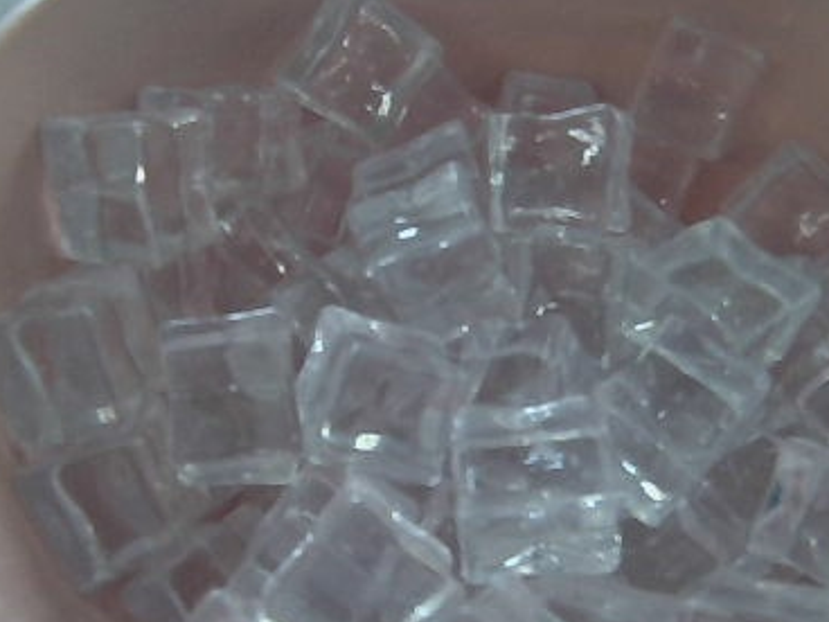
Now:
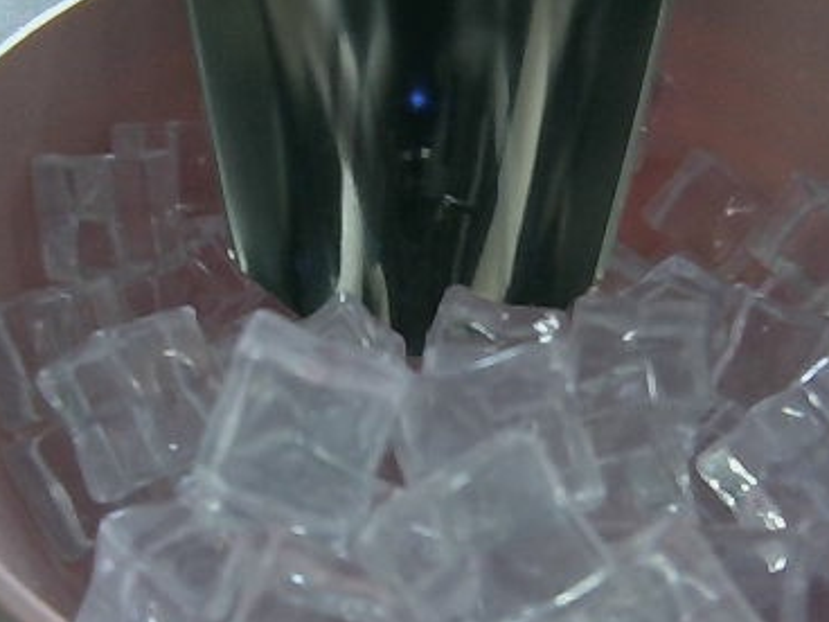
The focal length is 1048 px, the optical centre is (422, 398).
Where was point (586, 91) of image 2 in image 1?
moved
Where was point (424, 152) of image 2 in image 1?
moved
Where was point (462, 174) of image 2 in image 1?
moved
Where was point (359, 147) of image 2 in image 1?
moved
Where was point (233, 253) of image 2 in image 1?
moved
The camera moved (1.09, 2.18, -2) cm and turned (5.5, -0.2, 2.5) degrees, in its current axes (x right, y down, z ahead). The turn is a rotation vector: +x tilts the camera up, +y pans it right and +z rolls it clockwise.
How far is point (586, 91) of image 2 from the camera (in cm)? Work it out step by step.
Same point in image 1: it moved, so can't triangulate
Estimated depth ≈ 19.6 cm
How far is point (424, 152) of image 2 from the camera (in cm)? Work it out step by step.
Same point in image 1: it moved, so can't triangulate
Estimated depth ≈ 19.8 cm
